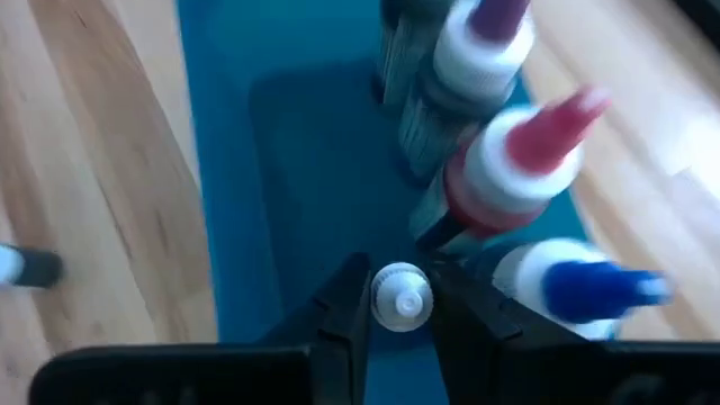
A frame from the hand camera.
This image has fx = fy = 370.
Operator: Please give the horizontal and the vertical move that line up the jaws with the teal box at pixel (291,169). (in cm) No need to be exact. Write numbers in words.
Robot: left five centimetres and up zero centimetres
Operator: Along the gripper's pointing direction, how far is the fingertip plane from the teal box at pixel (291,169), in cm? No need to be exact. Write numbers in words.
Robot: nine centimetres
